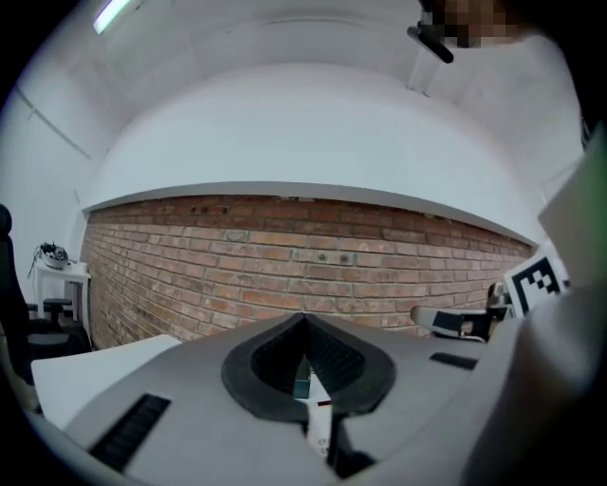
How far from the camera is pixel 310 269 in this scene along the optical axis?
21.38 inches

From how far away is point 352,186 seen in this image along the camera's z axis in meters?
0.464

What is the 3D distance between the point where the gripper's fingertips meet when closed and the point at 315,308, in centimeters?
44.0

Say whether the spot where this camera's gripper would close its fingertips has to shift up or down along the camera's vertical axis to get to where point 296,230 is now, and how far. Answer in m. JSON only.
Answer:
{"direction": "up", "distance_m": 0.110}

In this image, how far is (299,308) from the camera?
507 millimetres

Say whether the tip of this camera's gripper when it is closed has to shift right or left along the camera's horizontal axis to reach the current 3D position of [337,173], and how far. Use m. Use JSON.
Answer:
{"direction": "right", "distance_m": 0.110}

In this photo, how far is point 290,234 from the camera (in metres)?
0.577

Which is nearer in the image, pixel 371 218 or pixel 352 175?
pixel 352 175

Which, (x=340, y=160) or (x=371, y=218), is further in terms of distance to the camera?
(x=371, y=218)

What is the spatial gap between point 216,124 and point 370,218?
0.950 metres

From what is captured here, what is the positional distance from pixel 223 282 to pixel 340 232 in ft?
1.718

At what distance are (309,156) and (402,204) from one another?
0.426 m

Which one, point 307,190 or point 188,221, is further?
point 188,221

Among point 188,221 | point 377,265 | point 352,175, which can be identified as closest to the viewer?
point 352,175

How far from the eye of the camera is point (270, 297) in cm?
51.8

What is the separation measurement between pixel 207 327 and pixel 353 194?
0.805 meters

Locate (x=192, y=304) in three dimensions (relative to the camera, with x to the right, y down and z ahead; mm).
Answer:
(-495, 267, 511)

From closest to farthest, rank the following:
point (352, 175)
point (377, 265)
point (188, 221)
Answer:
point (352, 175), point (377, 265), point (188, 221)

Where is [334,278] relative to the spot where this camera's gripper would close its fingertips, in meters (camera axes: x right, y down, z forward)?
(0.107, 0.079, 0.422)

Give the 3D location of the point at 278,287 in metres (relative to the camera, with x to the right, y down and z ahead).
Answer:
(-0.098, 0.165, 0.528)

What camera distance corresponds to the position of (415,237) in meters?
0.565

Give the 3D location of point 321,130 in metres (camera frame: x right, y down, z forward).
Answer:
(0.075, -0.505, 0.538)

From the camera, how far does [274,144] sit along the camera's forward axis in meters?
0.518

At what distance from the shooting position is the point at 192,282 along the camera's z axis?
0.534 meters

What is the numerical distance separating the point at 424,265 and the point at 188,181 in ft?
3.639

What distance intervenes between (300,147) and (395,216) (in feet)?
1.678

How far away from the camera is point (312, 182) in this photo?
468 mm
